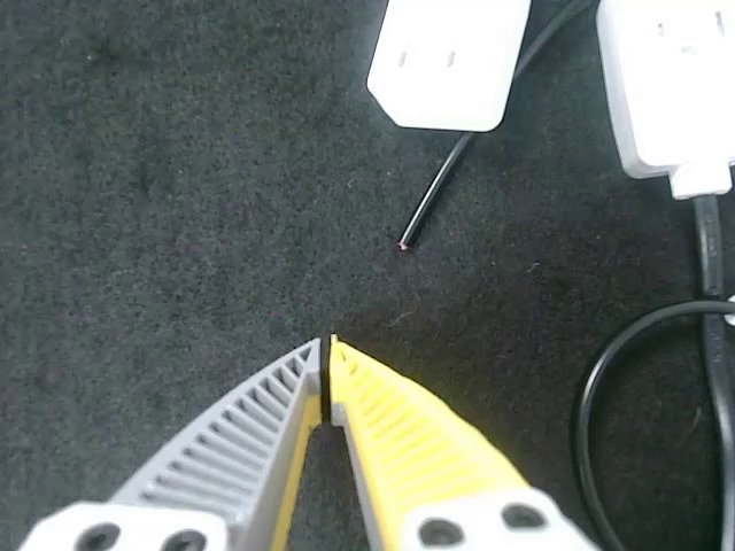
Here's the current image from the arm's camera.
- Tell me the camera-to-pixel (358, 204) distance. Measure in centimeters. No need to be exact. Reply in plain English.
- Maybe 14 cm.
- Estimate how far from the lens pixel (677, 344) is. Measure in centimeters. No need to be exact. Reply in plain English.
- It's roughly 13 cm from the lens.
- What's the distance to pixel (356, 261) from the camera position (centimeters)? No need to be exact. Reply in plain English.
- Looks like 14 cm.
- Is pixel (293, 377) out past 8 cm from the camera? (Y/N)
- Y.
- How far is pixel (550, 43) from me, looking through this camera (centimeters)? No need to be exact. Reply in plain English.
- Roughly 14 cm.
